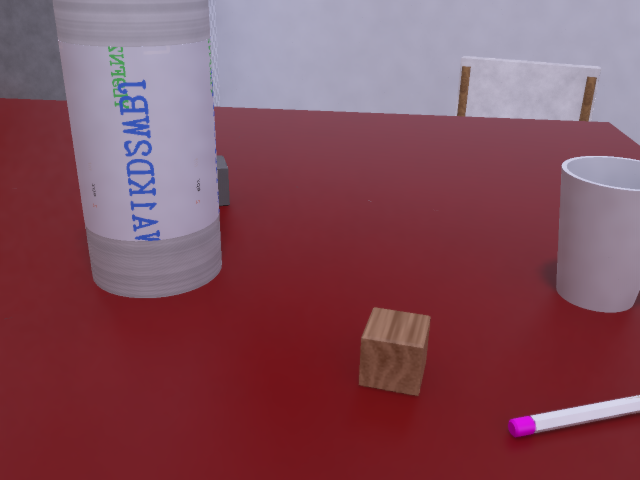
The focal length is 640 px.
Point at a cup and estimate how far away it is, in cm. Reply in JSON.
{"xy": [599, 233], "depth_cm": 37.6}
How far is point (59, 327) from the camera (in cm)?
37.3
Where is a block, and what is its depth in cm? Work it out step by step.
Pixel: (394, 351)
Edges: (387, 390), (399, 311)
Size in pixels = sqrt((399 - 387)**2 + (390 - 311)**2) = 80 px
Actual size ~ 4.1 cm
Distance from the camera = focal length * actual size / size in pixels = 640 * 4.1 / 80 = 32.8 cm
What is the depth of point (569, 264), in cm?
40.1
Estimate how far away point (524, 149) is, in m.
0.74
